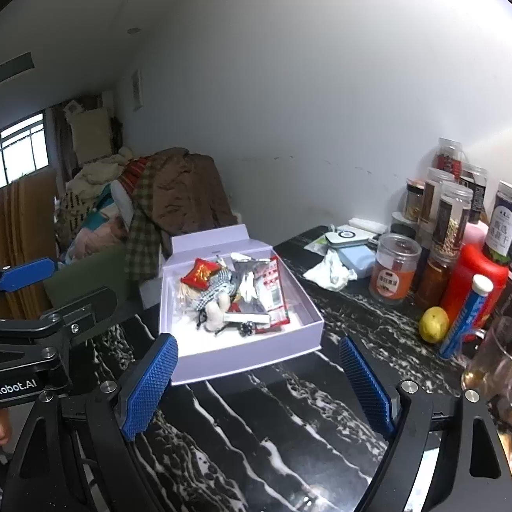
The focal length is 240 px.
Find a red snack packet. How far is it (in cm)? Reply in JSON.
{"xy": [197, 278], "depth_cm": 40.8}
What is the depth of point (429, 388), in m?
0.253
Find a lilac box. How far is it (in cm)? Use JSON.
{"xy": [205, 356], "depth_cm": 28.4}
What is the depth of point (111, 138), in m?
2.228
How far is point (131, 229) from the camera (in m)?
0.780
